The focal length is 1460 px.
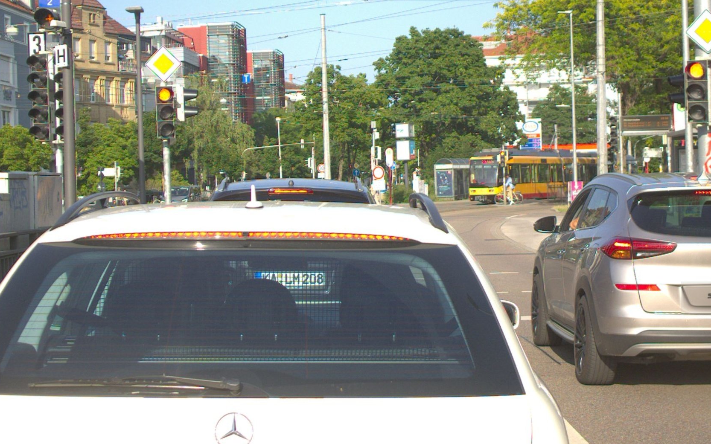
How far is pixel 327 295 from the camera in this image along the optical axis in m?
3.45

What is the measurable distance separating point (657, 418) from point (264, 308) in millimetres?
6801

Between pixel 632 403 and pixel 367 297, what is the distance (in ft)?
23.1

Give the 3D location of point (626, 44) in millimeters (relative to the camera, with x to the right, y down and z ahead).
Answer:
(13023, -8515, 70415)

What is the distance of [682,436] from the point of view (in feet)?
30.6

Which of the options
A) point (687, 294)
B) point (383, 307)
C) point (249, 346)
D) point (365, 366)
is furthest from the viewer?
point (687, 294)

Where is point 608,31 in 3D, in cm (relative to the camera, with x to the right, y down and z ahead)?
(1334, -998, 7707)

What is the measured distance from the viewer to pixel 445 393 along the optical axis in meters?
3.41

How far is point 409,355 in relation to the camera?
3383 millimetres

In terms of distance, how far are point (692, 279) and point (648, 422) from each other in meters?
1.63

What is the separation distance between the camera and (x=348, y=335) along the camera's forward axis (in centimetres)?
347

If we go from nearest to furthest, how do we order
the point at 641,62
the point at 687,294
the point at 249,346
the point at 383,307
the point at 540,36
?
1. the point at 249,346
2. the point at 383,307
3. the point at 687,294
4. the point at 641,62
5. the point at 540,36

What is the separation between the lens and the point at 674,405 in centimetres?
1046

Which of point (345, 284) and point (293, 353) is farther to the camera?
point (345, 284)

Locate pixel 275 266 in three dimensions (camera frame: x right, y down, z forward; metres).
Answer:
(-0.20, 0.11, 3.57)

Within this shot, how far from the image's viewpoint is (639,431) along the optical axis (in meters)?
9.37

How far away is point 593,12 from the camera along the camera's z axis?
72122 mm

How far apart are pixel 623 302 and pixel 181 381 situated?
7575 mm

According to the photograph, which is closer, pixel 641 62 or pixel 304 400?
pixel 304 400

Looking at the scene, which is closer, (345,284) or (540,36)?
(345,284)

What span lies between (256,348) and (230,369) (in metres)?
0.08

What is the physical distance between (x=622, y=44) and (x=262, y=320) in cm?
6884

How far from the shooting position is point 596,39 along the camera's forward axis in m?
68.7
